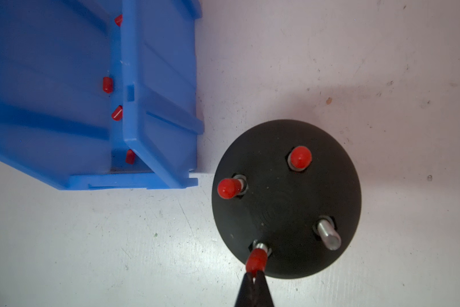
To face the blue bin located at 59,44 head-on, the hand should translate 223 mm to the left and 110 mm up.
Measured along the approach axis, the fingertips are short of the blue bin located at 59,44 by 188 mm.
